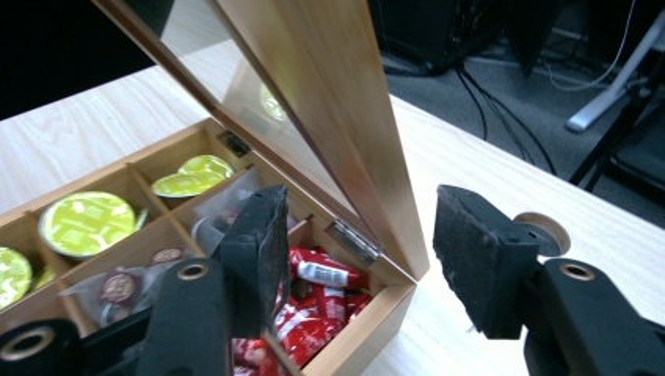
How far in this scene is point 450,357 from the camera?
0.785 ft

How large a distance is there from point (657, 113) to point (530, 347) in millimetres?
1036

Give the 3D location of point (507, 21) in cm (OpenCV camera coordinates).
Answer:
(93.3, -88.7, 179.9)

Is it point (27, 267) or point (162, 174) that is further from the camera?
point (162, 174)

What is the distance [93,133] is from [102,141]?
24 millimetres

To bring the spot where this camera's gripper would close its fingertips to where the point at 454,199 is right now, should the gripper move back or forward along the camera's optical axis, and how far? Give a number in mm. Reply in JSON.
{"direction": "back", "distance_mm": 25}

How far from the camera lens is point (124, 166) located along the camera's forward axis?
10.37 inches

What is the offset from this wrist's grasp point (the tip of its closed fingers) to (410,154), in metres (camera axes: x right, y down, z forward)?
(0.079, -0.044, 0.272)

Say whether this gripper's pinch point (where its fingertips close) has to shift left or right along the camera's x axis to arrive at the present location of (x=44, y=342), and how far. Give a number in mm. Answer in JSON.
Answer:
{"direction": "left", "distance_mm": 53}

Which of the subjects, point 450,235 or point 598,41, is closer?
point 450,235

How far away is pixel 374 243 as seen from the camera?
21.4 centimetres

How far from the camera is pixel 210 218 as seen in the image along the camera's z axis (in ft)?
0.768

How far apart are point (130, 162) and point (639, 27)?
2128 millimetres

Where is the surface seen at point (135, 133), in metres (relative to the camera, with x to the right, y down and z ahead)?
(-0.237, -0.065, 0.410)

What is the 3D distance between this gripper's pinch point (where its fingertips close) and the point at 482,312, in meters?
0.050

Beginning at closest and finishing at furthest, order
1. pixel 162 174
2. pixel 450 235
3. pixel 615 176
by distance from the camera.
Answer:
pixel 450 235 < pixel 162 174 < pixel 615 176

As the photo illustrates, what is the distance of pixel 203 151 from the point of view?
30.4 centimetres

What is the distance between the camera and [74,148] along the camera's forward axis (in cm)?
39.2

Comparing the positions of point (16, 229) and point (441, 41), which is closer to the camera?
point (16, 229)

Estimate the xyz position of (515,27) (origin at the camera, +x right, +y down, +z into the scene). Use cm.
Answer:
(91.6, -80.2, 169.1)

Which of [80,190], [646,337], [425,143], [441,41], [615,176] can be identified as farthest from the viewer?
[441,41]

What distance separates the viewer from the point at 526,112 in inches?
58.91

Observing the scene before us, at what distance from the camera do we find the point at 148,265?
8.41 inches

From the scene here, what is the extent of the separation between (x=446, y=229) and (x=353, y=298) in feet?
0.476

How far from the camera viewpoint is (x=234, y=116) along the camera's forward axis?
10.96 inches

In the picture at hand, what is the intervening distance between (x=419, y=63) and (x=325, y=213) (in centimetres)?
164.0

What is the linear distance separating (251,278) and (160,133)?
0.399m
